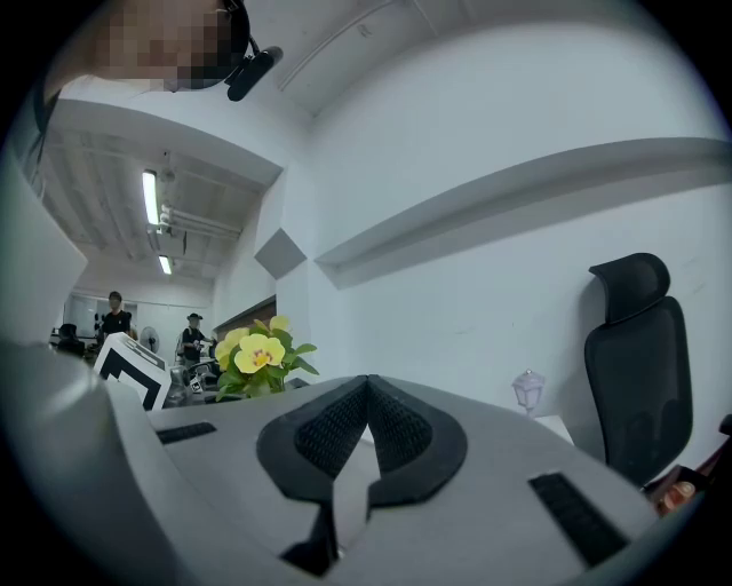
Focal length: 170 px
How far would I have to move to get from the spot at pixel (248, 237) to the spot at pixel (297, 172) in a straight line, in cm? about 160.4 centimeters
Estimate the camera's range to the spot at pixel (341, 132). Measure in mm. about 876 millimeters
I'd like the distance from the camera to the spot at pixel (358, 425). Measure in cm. about 9.4 centimeters
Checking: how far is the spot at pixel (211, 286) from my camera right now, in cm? about 441.7 centimeters
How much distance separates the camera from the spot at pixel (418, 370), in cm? about 63.6 centimeters
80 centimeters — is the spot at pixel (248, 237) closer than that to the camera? no
